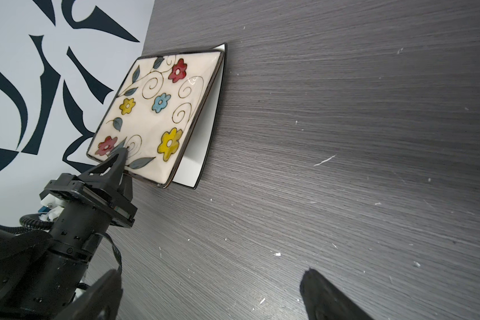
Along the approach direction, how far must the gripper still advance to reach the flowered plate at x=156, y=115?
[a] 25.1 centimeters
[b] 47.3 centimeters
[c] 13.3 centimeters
a
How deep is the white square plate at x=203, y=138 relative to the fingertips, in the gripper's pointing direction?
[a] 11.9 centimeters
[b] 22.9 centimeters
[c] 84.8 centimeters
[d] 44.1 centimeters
b
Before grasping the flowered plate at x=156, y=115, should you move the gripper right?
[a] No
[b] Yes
a
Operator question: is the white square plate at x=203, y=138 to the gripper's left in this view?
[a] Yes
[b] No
a
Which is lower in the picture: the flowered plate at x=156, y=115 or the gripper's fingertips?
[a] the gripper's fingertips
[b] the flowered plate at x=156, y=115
a
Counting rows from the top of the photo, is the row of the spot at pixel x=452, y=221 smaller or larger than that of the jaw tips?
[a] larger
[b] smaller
b
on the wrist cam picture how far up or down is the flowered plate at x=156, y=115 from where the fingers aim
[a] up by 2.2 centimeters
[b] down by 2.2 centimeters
a
